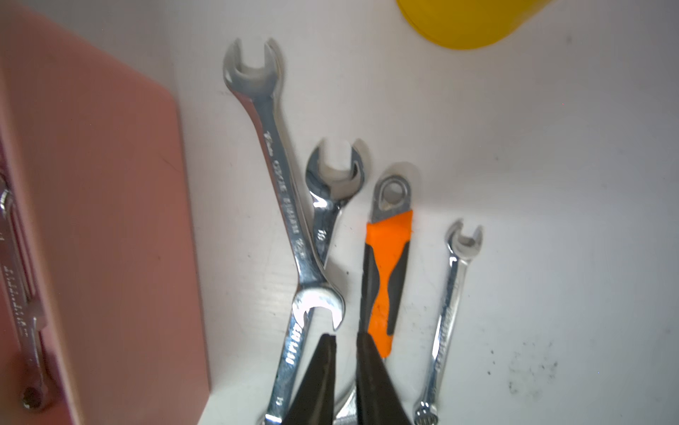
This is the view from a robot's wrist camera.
Input: how far is the long slim wrench at [253, 84] off the gripper centerline, left or right? I need it in m. Tell me briefly.
Output: Should be 0.054 metres to the left.
Input: what's the forward distance to the long slim wrench at [253, 84] from the fingertips along the gripper's pointing direction
I need it in m. Tell me briefly.
Output: 0.100 metres in the pointing direction.
